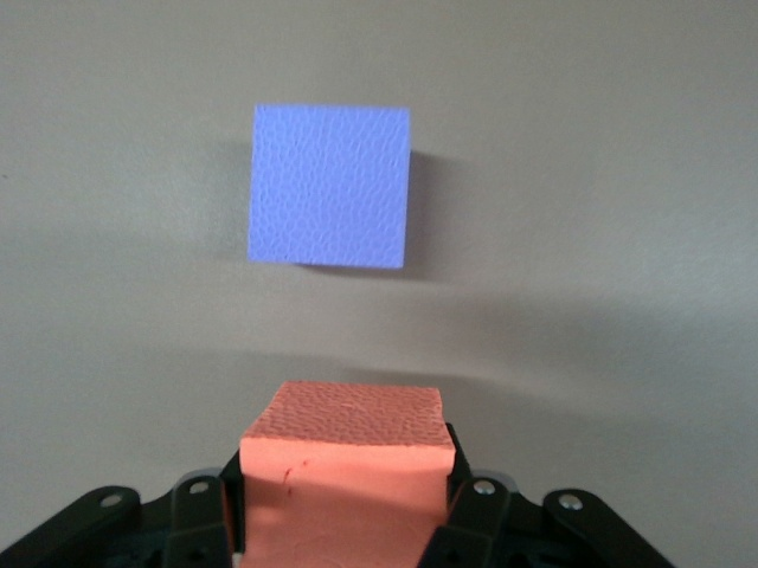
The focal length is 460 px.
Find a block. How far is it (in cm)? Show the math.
Location: (346, 462)
Endpoints: (244, 474), (448, 474)
Span in pixels = 448 - 244 = 204 px
Real span ≈ 5.6 cm
Distance = focal length * real span / span in pixels = 460 * 5.6 / 204 = 12.6 cm
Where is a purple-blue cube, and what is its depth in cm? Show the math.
Location: (329, 165)
Endpoints: (327, 264), (333, 107)
Span in pixels = sqrt((333 - 327)^2 + (264 - 107)^2) = 157 px
Real span ≈ 5.9 cm
Distance = focal length * real span / span in pixels = 460 * 5.9 / 157 = 17.3 cm
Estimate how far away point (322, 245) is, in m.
0.174
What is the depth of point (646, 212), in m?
0.222
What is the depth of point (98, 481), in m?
0.248
